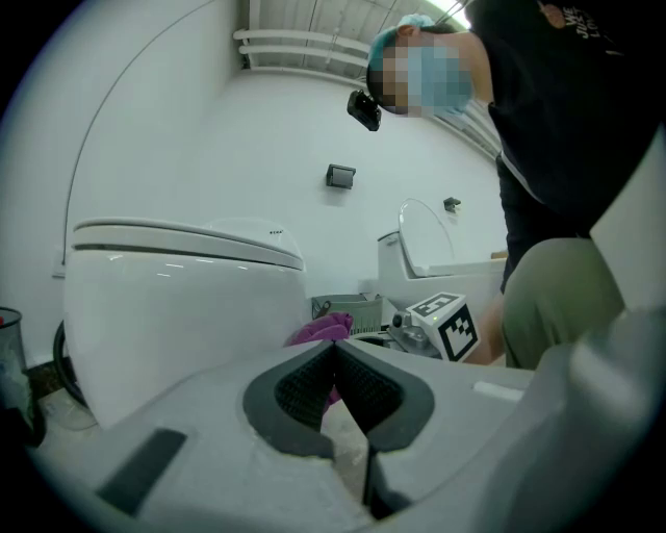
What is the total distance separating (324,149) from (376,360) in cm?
129.6

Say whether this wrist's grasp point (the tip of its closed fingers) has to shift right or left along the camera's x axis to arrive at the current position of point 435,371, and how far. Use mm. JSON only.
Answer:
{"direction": "right", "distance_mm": 41}

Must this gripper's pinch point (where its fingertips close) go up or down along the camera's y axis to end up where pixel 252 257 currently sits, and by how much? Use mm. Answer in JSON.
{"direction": "up", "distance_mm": 59}

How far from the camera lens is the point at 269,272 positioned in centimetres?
14.6

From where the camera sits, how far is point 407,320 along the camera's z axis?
7.27 inches

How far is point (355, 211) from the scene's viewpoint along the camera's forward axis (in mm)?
1014

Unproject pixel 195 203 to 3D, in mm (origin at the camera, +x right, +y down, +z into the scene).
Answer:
(-876, -386, 765)

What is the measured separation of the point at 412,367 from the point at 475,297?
46.8 cm

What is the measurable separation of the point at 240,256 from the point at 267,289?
0.135 ft

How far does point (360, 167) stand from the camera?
1.06m

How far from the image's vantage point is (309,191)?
3.120 feet

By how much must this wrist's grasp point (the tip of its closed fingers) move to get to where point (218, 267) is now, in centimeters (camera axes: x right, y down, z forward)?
(-9.5, -5.1, -0.7)

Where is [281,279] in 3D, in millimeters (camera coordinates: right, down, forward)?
(-56, 16, 164)

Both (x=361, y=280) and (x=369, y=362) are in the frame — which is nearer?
(x=369, y=362)

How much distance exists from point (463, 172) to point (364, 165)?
147.0 centimetres

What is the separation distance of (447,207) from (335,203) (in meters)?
1.13

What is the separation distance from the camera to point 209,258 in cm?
9.9

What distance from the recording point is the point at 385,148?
1.15 m

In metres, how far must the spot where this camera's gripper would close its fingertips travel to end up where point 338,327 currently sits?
0.07

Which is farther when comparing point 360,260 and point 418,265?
point 360,260

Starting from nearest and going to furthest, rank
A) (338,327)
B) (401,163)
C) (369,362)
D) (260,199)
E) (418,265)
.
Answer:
(369,362) < (338,327) < (418,265) < (260,199) < (401,163)

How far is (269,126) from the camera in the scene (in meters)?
0.92

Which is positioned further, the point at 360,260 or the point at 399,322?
the point at 360,260

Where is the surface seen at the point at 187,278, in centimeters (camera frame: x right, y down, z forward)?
(-10.1, 1.0, 8.5)

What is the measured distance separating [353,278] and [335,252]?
19.5 cm

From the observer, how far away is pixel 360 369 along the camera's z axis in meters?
0.08

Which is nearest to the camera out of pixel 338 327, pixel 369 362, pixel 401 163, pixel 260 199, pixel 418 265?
pixel 369 362
